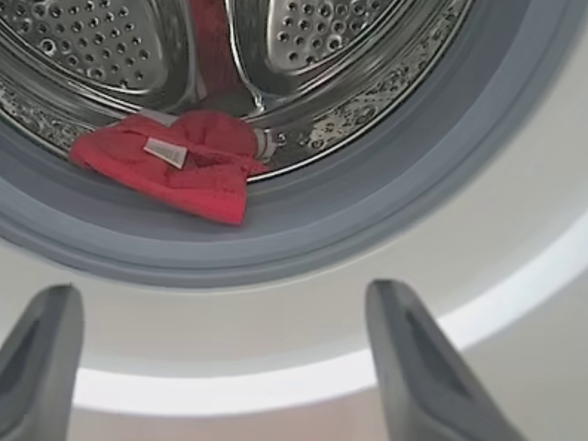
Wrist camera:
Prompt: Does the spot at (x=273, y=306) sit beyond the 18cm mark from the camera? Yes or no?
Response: Yes.

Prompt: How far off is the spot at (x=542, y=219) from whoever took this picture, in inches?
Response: Estimated at 13.8in.

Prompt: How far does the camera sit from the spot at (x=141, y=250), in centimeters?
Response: Roughly 33.6cm.

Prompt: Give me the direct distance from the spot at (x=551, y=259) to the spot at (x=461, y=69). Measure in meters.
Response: I get 0.101m.

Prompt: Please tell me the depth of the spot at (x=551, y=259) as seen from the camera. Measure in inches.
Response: It's 14.1in away.

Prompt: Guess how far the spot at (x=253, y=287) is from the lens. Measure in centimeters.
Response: About 35.6cm.

